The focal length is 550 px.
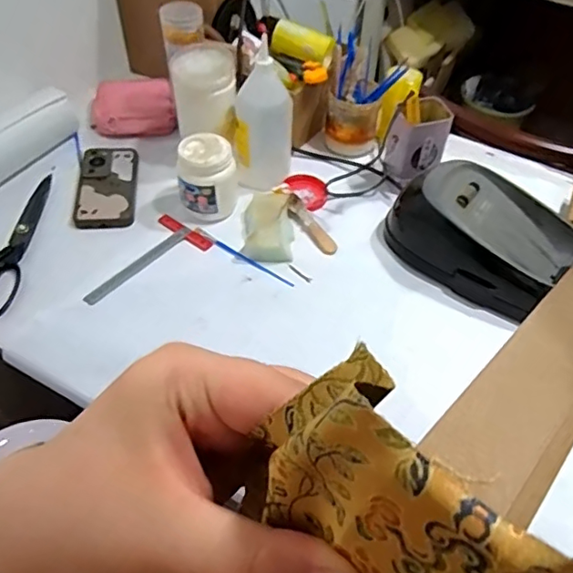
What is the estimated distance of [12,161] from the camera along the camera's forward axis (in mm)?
829

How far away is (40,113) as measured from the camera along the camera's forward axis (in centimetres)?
85.3

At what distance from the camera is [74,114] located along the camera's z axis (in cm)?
91.3

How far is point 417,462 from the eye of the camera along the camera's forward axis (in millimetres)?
114

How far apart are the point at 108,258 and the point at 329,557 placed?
0.641m

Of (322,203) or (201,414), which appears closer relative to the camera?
(201,414)

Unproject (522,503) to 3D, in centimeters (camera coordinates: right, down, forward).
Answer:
(5.1, 4.7, 11.2)

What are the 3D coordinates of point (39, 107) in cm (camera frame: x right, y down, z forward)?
(-35.5, -25.3, 85.0)

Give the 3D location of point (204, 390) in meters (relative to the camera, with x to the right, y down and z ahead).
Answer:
(-0.025, 0.032, 0.165)

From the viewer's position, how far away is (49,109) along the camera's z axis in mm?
866

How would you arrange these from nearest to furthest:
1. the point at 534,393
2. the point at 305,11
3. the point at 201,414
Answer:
the point at 534,393
the point at 201,414
the point at 305,11

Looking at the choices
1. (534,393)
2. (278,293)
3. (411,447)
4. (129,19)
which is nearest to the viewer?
(411,447)

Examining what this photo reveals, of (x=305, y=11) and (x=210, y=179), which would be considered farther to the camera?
(x=305, y=11)

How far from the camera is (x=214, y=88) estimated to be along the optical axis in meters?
0.766

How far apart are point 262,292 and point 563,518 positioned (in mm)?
416

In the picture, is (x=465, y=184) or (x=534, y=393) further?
(x=465, y=184)

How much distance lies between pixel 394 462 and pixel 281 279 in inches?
23.37

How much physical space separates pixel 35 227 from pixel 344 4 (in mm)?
1181

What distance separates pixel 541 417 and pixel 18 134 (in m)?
0.857

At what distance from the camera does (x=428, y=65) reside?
1852 mm

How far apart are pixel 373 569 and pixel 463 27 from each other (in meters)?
2.066

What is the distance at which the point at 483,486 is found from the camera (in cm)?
11.2

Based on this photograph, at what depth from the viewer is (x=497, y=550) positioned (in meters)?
0.105
